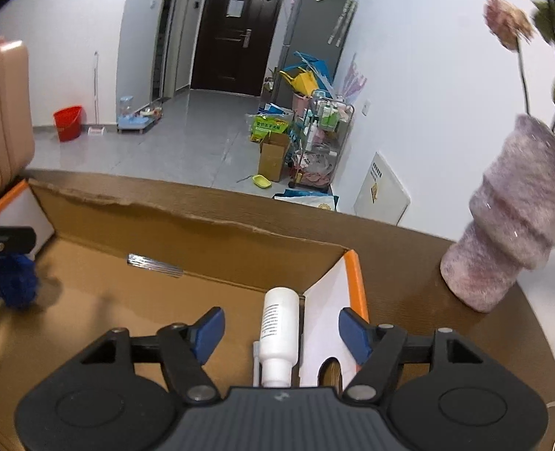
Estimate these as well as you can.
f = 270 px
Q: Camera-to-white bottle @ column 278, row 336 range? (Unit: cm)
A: About 17.6 cm
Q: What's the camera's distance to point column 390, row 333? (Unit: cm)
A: About 9.2 cm
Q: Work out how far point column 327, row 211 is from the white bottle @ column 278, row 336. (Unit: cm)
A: About 23.3 cm
